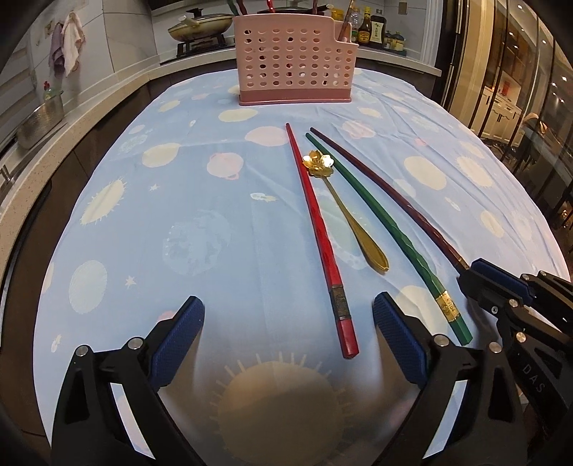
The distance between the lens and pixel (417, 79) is 0.730 m.
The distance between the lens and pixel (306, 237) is 0.142 m.
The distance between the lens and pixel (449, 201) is 0.167 m.
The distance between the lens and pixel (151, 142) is 0.229 m.
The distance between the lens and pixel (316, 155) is 0.181 m.
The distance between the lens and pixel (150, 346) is 0.065 m.
